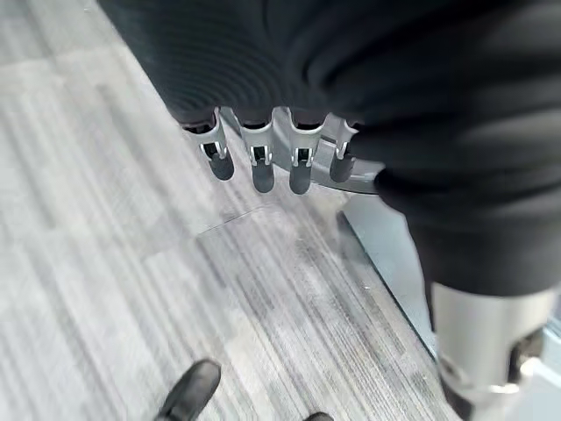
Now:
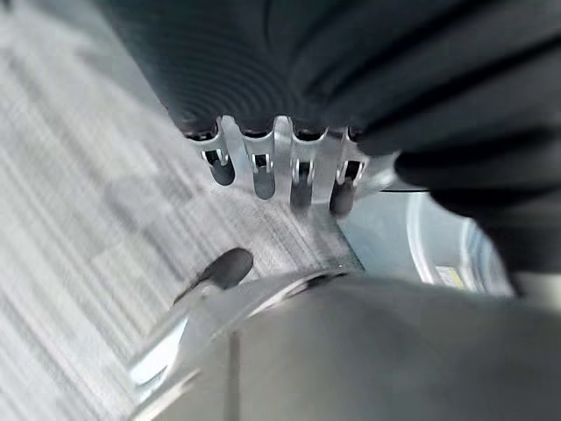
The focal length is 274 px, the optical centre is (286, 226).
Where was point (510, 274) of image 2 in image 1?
on the gripper
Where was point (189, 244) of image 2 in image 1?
[234, 253]
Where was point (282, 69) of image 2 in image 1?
on the gripper
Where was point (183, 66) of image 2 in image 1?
on the gripper
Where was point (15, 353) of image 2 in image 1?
[50, 346]
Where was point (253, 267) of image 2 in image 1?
[291, 280]
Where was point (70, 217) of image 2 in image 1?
[133, 220]
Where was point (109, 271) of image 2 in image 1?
[159, 272]
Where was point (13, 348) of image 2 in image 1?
[50, 341]
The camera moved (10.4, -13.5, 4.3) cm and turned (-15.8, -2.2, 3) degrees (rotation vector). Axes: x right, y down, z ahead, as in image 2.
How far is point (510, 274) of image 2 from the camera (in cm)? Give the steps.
In image 1: it moves with the camera, so can't triangulate
Estimated depth ≈ 8.1 cm
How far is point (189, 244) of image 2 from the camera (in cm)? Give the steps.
In image 1: (234, 253)
Lens distortion: small
With the camera's turn undone = (234, 253) rotated by (15.8, 2.2, -3) degrees = (244, 179)
Parallax in y = 179 − 244 = -65 px
Pixels from centre = 179 − 226 = -47 px
Depth = (focal length × move down − pixels from centre × move ahead) ÷ parallax = (274 × (-13.5) − (-47) × 4.3) ÷ (-65) = (-3699 − (-202.1)) ÷ (-65) = -3496.9 ÷ (-65) = 53.8 cm
